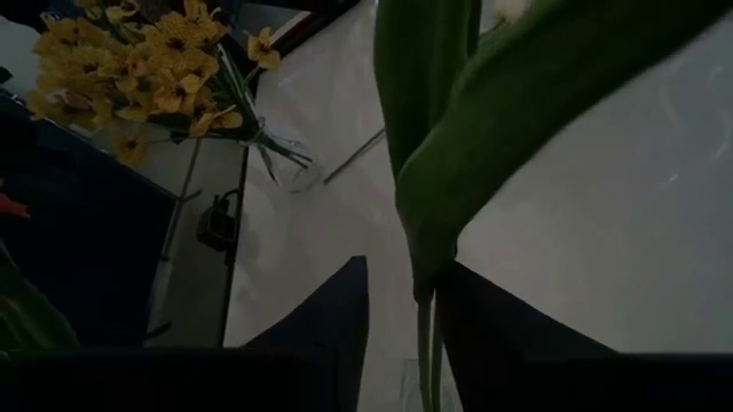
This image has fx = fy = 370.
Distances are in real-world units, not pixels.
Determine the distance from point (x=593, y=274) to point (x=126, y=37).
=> ~0.383 m.
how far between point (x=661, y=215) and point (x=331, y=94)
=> ~0.465 m.
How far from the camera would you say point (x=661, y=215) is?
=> ~0.254 m.
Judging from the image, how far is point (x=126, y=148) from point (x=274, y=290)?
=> ~0.213 m.
